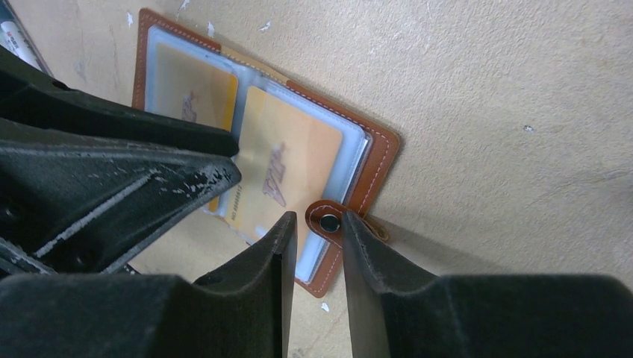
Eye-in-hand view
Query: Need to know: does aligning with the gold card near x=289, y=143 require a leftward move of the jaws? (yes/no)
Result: yes
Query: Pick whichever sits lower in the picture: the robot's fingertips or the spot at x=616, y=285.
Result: the spot at x=616, y=285
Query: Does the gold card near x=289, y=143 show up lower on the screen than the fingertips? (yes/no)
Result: no
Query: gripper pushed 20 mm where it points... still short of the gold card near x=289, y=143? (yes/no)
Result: yes
